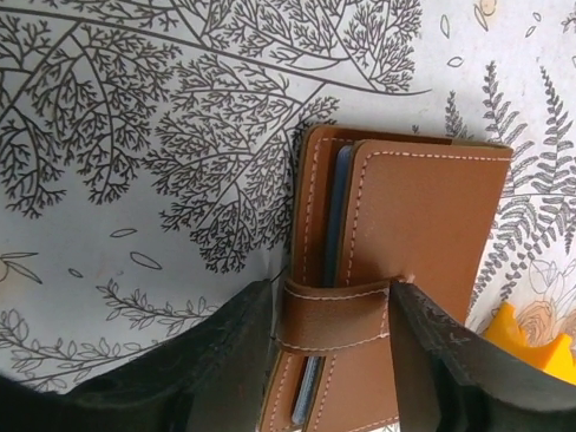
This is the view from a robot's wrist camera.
closest to cam between the spot at (434, 400) and the spot at (403, 156)? The spot at (434, 400).
Please give distance of the spot at (478, 146) from the spot at (61, 342). I get 13.2 cm.
So how far away from us is the spot at (517, 82) in this picture? Depth: 17.6 cm.
